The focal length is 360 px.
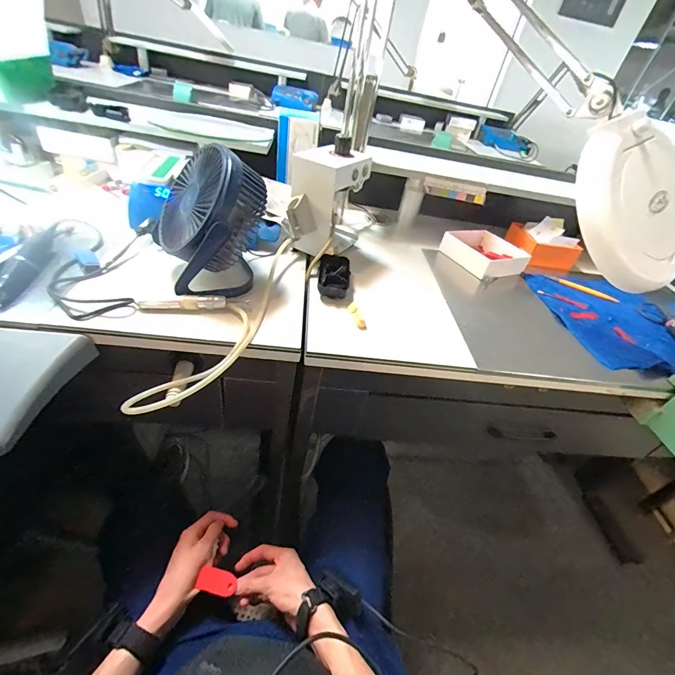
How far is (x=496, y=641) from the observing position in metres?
0.92

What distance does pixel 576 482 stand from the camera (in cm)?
134.5

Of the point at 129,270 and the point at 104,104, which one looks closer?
the point at 129,270

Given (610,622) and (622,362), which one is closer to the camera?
(622,362)

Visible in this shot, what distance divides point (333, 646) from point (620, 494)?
4.351 feet

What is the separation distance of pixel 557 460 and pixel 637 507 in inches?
10.40

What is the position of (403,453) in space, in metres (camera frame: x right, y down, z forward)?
(0.236, 0.419, 1.278)

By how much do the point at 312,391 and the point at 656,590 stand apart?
1.36 meters

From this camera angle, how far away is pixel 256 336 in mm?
471

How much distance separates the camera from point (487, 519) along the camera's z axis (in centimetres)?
120.0

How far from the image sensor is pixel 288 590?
19.17 inches

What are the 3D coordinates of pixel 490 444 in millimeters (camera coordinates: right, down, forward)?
(587, 411, 1367)

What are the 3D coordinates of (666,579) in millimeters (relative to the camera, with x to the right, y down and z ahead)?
(1037, 765, 1121)

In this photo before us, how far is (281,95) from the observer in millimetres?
1850

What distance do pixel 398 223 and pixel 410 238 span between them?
0.179 feet

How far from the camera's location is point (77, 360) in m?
0.42

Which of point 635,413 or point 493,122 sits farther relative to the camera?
point 493,122

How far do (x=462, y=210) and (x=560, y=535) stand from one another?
3.726 feet

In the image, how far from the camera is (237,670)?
384 millimetres

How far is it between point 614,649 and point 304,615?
1.07 m

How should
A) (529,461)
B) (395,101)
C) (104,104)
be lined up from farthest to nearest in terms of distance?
(395,101), (529,461), (104,104)

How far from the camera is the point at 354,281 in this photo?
60.5cm

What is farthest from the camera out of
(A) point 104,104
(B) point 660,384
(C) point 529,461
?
(C) point 529,461
